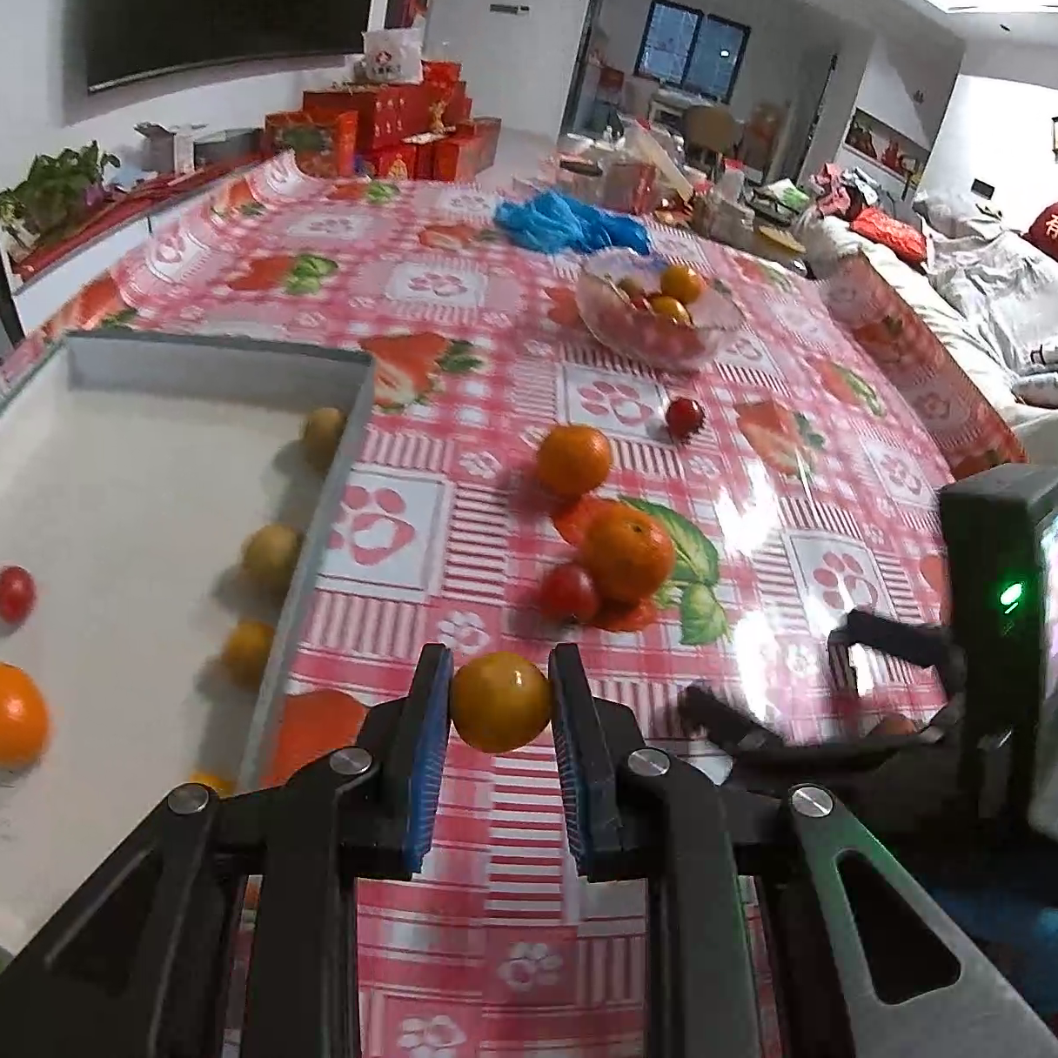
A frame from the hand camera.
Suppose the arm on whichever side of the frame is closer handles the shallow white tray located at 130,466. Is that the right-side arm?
no
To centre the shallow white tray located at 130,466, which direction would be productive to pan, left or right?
left
